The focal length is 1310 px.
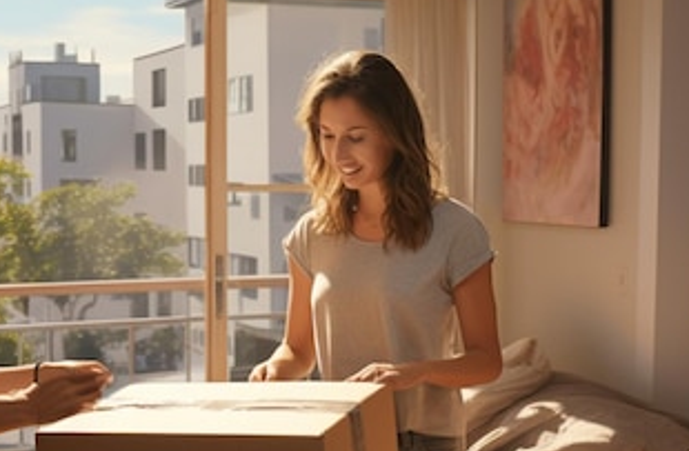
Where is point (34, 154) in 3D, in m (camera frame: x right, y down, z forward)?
(-1.82, -0.42, 7.58)

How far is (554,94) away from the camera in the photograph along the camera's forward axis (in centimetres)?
494

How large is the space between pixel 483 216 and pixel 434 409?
3116 mm

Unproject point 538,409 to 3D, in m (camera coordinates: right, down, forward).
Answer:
(0.60, 0.57, 4.05)

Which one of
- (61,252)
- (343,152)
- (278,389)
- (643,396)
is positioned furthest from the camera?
(61,252)

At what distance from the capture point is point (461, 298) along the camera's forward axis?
7.46 feet

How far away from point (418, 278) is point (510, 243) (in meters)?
3.08

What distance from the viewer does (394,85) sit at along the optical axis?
231cm

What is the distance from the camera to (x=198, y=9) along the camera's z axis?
204 inches

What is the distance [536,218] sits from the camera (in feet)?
16.6

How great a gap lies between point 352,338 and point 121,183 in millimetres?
5392

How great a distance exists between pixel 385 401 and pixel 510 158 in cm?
353

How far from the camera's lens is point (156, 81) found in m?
7.61

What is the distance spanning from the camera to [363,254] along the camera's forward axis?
2.31 metres

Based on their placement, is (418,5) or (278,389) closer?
(278,389)

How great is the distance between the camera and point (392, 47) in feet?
16.2

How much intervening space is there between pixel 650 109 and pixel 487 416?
46.7 inches

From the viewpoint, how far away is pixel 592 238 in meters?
4.83

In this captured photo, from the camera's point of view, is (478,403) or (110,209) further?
(110,209)

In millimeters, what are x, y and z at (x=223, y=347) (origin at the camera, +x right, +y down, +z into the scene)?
(-466, 470, 4995)

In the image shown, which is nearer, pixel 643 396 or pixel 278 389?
pixel 278 389

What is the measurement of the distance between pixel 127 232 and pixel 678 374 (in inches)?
146

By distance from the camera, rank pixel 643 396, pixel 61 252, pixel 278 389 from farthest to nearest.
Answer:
pixel 61 252 → pixel 643 396 → pixel 278 389
